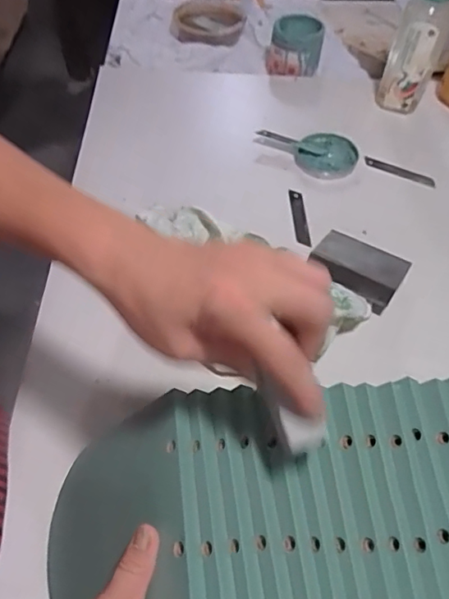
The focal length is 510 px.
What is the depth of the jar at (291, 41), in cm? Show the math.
Edge pixels: (295, 14), (295, 76)
Actual size ≈ 10.0 cm
Apparent size = 76 - 14 = 62 px
Distance from the camera = focal length * actual size / apparent size = 510 * 10.0 / 62 = 82.3 cm
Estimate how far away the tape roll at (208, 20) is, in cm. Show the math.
Edge pixels: (171, 18), (244, 25)
Actual size ≈ 12.9 cm
Apparent size = sqrt((244 - 171)^2 + (25 - 18)^2) = 73 px
Distance from the camera = focal length * actual size / apparent size = 510 * 12.9 / 73 = 90.1 cm
